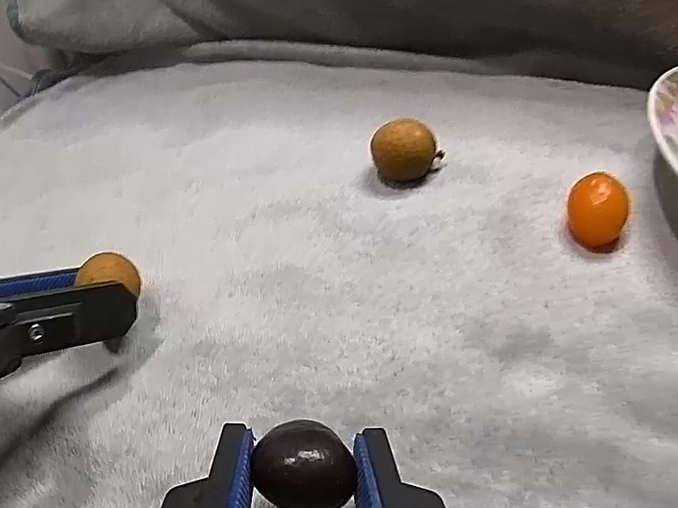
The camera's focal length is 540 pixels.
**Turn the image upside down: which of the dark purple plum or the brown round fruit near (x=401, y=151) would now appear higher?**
the dark purple plum

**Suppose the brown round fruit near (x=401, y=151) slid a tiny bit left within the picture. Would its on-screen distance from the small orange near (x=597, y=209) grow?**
yes

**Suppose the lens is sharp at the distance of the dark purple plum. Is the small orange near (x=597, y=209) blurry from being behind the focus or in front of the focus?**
behind the focus

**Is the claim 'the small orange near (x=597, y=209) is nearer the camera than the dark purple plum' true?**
no

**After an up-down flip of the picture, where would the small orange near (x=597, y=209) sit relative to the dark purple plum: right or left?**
right

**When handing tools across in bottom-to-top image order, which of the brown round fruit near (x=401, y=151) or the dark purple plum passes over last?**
the brown round fruit

